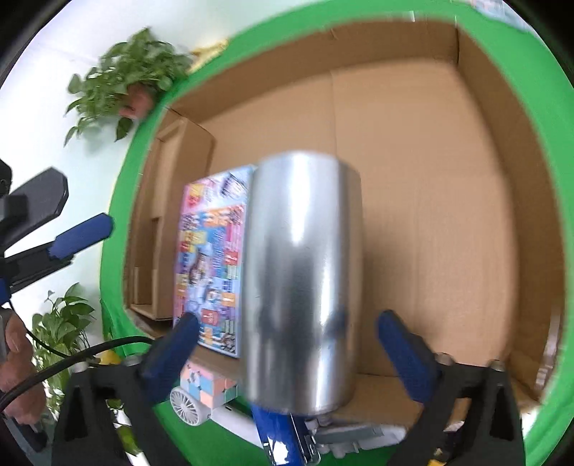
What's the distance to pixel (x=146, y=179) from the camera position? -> 23.1 centimeters or so.
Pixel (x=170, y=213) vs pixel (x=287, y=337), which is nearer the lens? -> That's pixel (x=287, y=337).
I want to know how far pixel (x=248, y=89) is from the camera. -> 24.1 centimeters, roughly.
